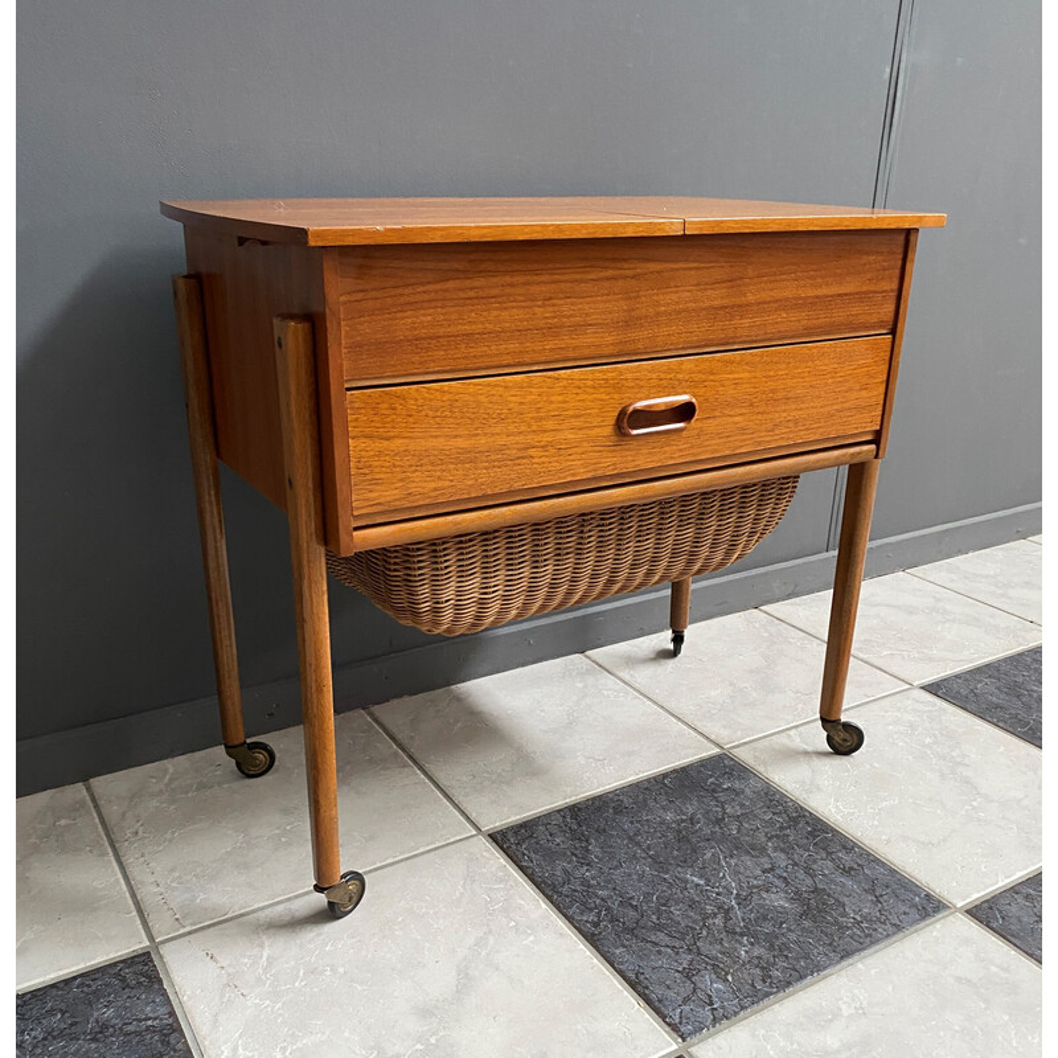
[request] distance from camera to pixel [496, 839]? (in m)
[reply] 1.64 meters
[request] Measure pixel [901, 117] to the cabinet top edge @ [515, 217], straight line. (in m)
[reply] 0.92 meters
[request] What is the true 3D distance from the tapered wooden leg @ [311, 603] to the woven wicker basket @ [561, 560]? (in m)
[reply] 0.28 meters
